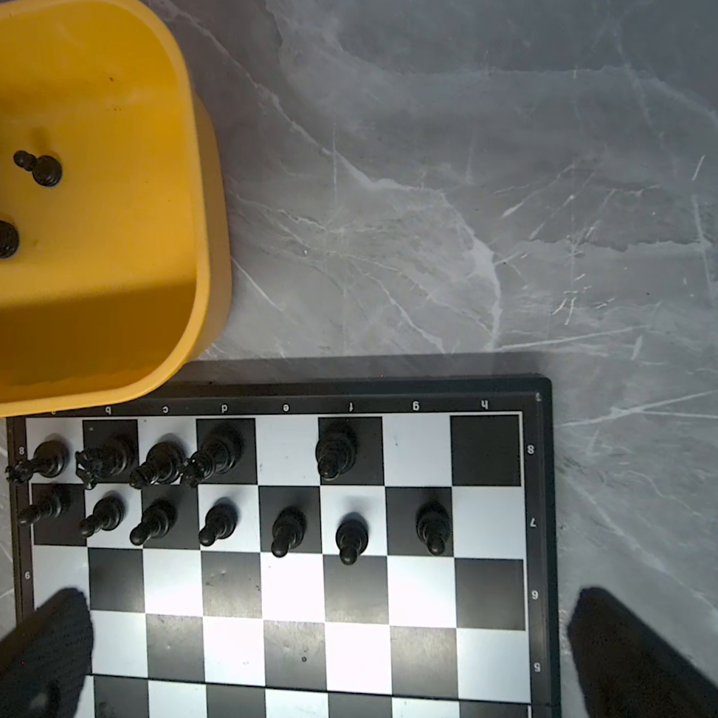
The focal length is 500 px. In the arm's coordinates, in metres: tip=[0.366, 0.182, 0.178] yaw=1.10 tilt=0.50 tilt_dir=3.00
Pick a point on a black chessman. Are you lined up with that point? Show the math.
Black chessman: pixel (47, 462)
Spot straight below the gripper: (375, 440)
Error right in the image ≈ -0.166 m
Error up in the image ≈ -0.013 m
Image right, in the arm's axes = (cos(yaw), sin(yaw)) = (cos(1.10), sin(1.10)) = (0.454, 0.891)
Image up, in the arm's axes = (-sin(yaw), cos(yaw)) = (-0.891, 0.454)
Move = error right × image right + error up × image up = -0.166 × (0.454, 0.891) + (-0.013) × (-0.891, 0.454) = (-0.064, -0.154) m
New position = tip + move = (0.366, 0.182) + (-0.064, -0.154) = (0.302, 0.028) m
Distance to move = √((-0.064)² + (-0.154)²) = 0.167 m
Lined up (within 0.02 m)? 0.167 ≥ 0.02, so no
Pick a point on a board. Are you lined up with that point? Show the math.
Board: pixel (303, 668)
Spot straight below the gripper: (375, 440)
Error right in the image ≈ -0.036 m
Error up in the image ≈ -0.107 m
Image right, in the arm's axes = (cos(yaw), sin(yaw)) = (cos(1.10), sin(1.10)) = (0.454, 0.891)
Image up, in the arm's axes = (-sin(yaw), cos(yaw)) = (-0.891, 0.454)
Move = error right × image right + error up × image up = -0.036 × (0.454, 0.891) + (-0.107) × (-0.891, 0.454) = (0.079, -0.081) m
New position = tip + move = (0.366, 0.182) + (0.079, -0.081) = (0.445, 0.101) m
Distance to move = √(0.079² + (-0.081)²) = 0.113 m
Lined up (within 0.02 m)? 0.113 ≥ 0.02, so no
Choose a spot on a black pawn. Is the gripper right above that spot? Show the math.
Black pawn: pixel (161, 514)
Spot straight below the gripper: (375, 440)
Error right in the image ≈ -0.108 m
Error up in the image ≈ -0.037 m
Image right, in the arm's axes = (cos(yaw), sin(yaw)) = (cos(1.10), sin(1.10)) = (0.454, 0.891)
Image up, in the arm's axes = (-sin(yaw), cos(yaw)) = (-0.891, 0.454)
Move = error right × image right + error up × image up = -0.108 × (0.454, 0.891) + (-0.037) × (-0.891, 0.454) = (-0.016, -0.113) m
New position = tip + move = (0.366, 0.182) + (-0.016, -0.113) = (0.350, 0.069) m
Distance to move = √((-0.016)² + (-0.113)²) = 0.114 m
Lined up (within 0.02 m)? 0.114 ≥ 0.02, so no
